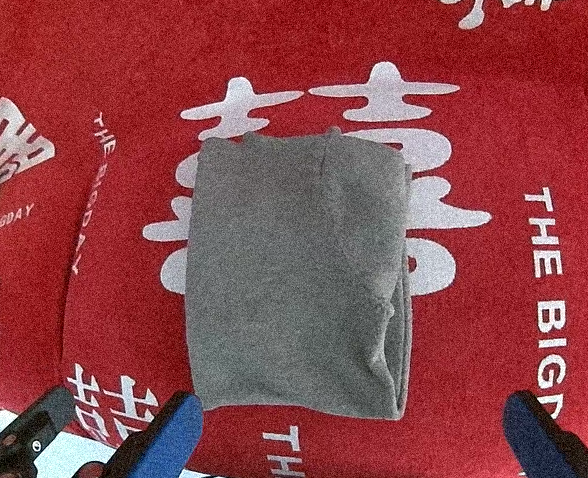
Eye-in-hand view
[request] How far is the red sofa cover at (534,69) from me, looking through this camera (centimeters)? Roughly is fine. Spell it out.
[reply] Thirty-five centimetres
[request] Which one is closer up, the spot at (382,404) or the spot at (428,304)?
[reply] The spot at (382,404)
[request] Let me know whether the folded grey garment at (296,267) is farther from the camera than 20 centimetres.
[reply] Yes
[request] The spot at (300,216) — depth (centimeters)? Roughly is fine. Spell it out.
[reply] Thirty-one centimetres
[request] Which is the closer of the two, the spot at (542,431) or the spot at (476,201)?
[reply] The spot at (542,431)
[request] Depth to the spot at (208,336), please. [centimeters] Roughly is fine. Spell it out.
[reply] Thirty centimetres
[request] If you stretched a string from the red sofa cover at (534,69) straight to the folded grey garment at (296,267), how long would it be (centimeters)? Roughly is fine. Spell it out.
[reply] Forty centimetres
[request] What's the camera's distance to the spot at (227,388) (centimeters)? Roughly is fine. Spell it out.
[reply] Twenty-nine centimetres
